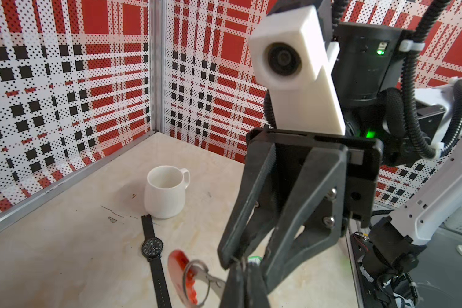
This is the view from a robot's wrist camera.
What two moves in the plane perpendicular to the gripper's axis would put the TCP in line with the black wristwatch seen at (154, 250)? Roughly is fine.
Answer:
To center the black wristwatch seen at (154, 250) on the tool axis, the gripper moves 18 centimetres left and 25 centimetres down.
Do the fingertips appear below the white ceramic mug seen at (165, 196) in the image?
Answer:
Yes.
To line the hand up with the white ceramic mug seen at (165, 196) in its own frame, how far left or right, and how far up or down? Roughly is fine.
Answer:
To center the white ceramic mug seen at (165, 196) on the tool axis, the gripper moves 17 centimetres left and 18 centimetres down.
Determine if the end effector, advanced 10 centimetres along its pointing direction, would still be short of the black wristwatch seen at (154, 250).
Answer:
yes
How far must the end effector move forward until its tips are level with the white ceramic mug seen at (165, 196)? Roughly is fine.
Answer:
Moving straight along its axis, the tool tip reaches the level of the white ceramic mug seen at (165, 196) after 31 centimetres.
